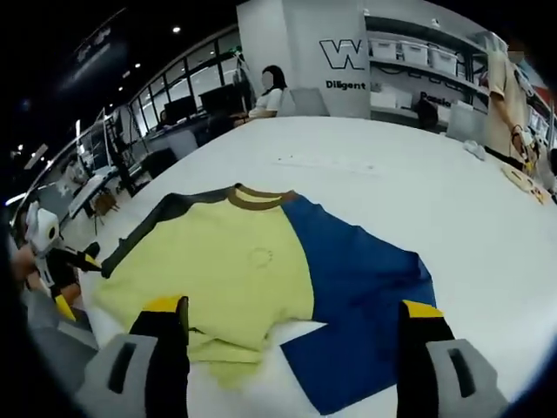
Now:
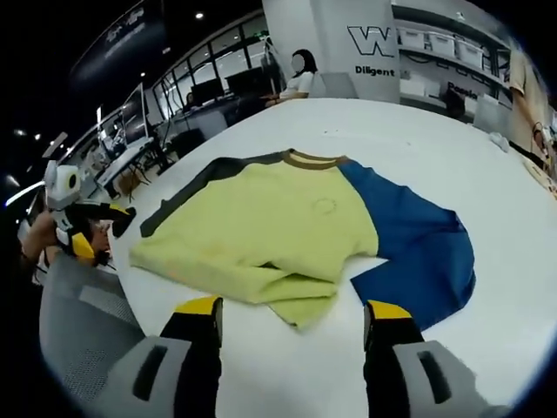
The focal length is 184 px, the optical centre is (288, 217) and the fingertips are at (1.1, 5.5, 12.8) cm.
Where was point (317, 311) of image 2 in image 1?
[243, 376]
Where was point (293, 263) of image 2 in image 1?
[218, 328]
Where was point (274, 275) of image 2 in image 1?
[201, 338]
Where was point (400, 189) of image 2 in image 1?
[352, 230]
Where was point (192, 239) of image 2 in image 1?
[140, 288]
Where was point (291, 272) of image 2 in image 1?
[215, 337]
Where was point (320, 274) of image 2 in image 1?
[243, 342]
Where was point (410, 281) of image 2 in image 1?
[348, 349]
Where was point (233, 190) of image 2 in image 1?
[178, 234]
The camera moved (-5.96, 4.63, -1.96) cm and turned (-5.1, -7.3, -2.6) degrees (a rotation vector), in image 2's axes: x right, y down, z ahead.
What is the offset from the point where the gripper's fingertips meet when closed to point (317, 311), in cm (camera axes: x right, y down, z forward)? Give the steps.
Match in image 1: (243, 376)
Lens distortion: too large to triangulate
Estimated depth ≈ 15.8 cm
Right of the camera ≈ 2.7 cm
Down from the camera ≈ 8.9 cm
From the fingertips = (right, down, depth) - fingertips = (2.7, 8.9, 15.8) - (1.1, 5.5, 12.8) = (1.6, 3.4, 3.0) cm
Between the fingers? no
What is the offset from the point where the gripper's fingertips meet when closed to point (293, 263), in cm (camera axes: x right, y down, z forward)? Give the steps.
Match in image 1: (218, 328)
Lens distortion: too large to triangulate
Estimated depth ≈ 18.6 cm
Right of the camera = (x - centre x) × depth / focal length = (293 - 288) × 18.6 / 184 = 0.5 cm
Down from the camera = (y - centre y) × depth / focal length = (263 - 217) × 18.6 / 184 = 4.7 cm
From the fingertips = (right, down, depth) - fingertips = (0.5, 4.7, 18.6) - (1.1, 5.5, 12.8) = (-0.6, -0.8, 5.8) cm
Between the fingers? no
